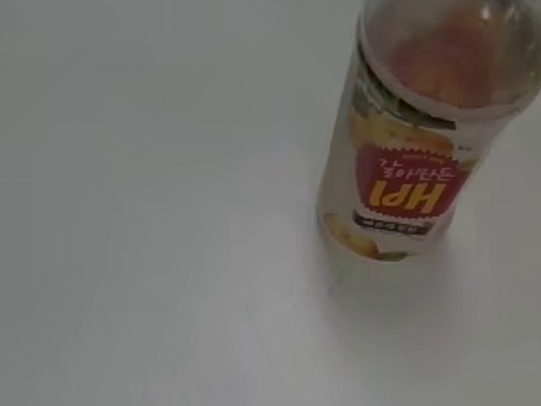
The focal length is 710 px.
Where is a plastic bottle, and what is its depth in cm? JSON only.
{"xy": [437, 74], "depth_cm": 21.8}
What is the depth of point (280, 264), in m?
0.346
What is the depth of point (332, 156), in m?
0.307
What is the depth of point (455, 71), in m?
0.216
